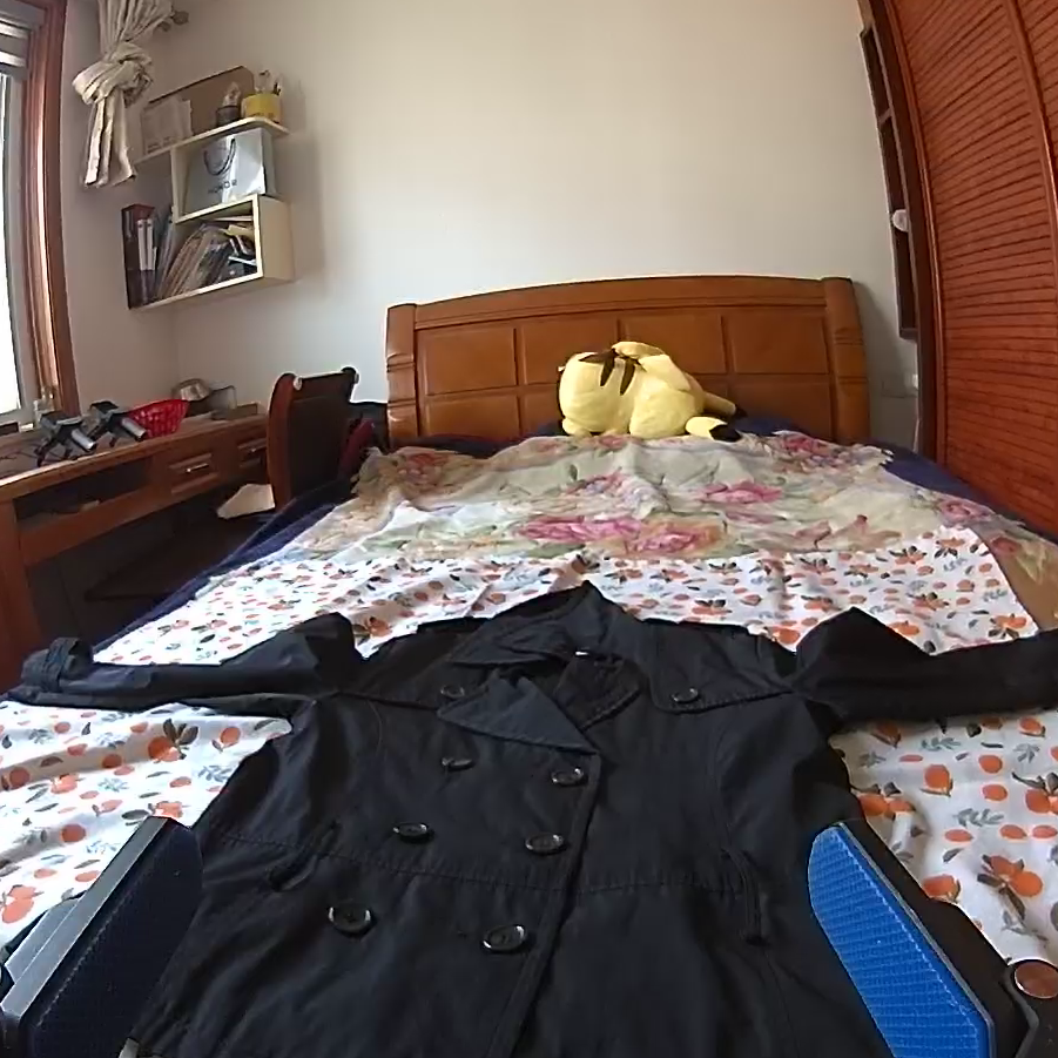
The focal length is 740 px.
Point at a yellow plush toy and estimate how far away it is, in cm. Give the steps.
Pixel: (629, 386)
Edges: (559, 387), (706, 391)
Apparent span = sqrt((706 - 559)^2 + (391 - 387)^2) = 147 px
Actual span ≈ 40.4 cm
Depth = focal length * actual span / apparent span = 740 * 40.4 / 147 = 203.4 cm
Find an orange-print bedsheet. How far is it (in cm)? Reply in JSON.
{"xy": [1035, 821], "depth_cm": 32.1}
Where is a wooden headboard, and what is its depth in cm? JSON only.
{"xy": [473, 365], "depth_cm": 213.8}
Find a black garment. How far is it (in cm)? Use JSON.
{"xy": [506, 922], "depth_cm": 31.0}
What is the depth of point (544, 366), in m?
2.100
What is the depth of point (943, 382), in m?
1.504
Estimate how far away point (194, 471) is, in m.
1.697
